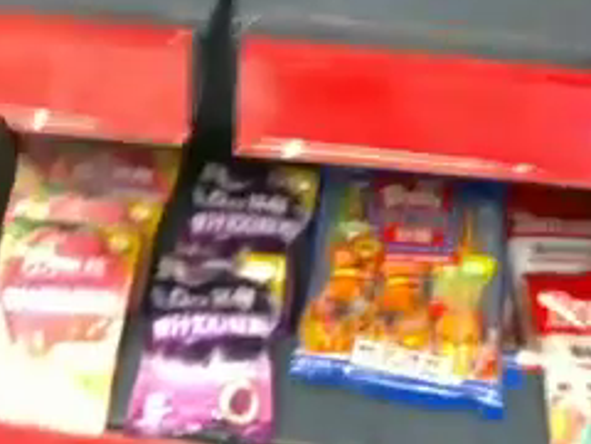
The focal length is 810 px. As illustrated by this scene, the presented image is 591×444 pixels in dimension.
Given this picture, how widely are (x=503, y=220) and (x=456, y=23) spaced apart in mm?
453

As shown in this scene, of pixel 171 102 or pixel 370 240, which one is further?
pixel 370 240

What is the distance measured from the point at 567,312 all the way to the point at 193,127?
0.450 metres

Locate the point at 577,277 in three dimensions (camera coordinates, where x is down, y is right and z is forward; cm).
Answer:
(4.4, 22.6, 65.9)

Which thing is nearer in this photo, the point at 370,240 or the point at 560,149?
the point at 560,149

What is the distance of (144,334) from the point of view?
2.039 feet

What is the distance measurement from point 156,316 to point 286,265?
0.364 feet

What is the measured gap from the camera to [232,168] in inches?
27.60

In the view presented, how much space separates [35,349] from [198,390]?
0.418 feet

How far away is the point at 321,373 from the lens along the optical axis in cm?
60.3

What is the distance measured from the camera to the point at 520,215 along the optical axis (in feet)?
2.316

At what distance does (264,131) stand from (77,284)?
40.0 centimetres

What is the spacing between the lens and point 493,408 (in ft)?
1.979

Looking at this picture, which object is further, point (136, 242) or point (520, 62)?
point (136, 242)

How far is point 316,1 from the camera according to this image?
270mm

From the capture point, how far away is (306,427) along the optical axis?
0.604m

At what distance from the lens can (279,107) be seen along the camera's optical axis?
26.7 centimetres

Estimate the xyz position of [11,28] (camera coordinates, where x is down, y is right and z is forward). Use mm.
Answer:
(-66, -97, 267)

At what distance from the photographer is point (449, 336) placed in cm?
62.1

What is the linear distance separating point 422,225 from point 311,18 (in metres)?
0.425

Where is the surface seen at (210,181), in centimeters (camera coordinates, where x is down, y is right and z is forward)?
(-3.6, -7.5, 69.2)
